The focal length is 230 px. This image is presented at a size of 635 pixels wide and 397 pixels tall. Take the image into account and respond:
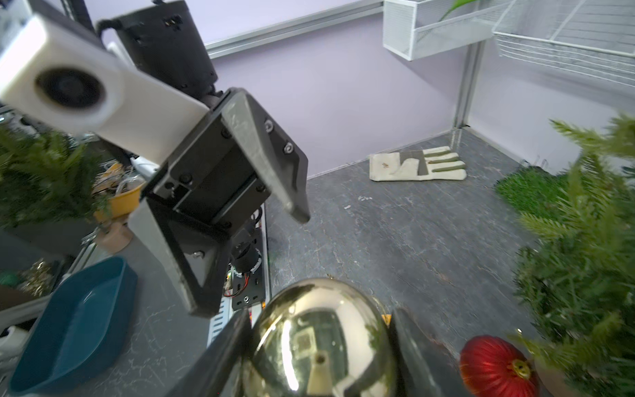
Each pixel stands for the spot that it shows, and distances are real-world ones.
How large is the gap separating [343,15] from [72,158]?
0.714 metres

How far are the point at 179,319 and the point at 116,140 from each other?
0.497 metres

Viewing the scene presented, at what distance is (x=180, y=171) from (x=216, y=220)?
4.1 centimetres

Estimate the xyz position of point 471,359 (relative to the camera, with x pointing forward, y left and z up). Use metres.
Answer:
(0.264, -0.174, -0.169)

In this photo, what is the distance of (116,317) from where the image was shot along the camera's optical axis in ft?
1.592

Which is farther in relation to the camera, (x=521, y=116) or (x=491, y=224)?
(x=521, y=116)

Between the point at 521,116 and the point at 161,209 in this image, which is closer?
the point at 161,209

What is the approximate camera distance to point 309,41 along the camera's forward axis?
0.576m

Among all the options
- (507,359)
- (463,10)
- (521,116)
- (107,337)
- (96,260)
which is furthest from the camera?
(96,260)

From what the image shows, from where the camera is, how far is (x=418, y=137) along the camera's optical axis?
2.654ft

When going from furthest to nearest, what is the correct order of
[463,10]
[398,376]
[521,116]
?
[521,116], [463,10], [398,376]

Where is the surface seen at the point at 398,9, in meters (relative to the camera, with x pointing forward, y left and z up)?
(0.496, -0.177, 0.384)

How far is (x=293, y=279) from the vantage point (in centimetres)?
51.6

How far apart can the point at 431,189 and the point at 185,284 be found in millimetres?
626

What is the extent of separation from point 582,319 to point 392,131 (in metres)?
0.670

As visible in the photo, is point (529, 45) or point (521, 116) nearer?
point (529, 45)

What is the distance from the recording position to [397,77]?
26.80 inches

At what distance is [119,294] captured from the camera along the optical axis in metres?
0.512

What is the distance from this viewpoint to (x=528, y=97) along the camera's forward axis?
1.894ft

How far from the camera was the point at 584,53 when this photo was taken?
13.26 inches

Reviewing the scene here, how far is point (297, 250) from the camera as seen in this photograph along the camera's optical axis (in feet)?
1.864

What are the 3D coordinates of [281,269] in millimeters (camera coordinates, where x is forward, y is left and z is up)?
(539, 83, -154)

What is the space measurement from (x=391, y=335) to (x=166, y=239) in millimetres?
125
